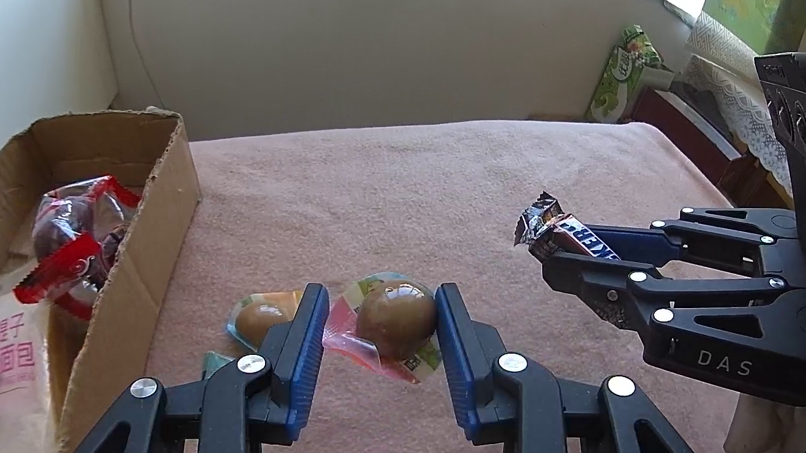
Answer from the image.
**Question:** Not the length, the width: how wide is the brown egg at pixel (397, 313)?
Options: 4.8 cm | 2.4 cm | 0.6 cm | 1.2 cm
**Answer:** 2.4 cm

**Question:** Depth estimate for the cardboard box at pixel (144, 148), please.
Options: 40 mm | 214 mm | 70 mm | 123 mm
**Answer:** 214 mm

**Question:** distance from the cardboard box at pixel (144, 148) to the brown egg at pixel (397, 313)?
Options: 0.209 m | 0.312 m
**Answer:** 0.209 m

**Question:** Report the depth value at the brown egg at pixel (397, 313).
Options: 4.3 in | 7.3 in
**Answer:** 4.3 in

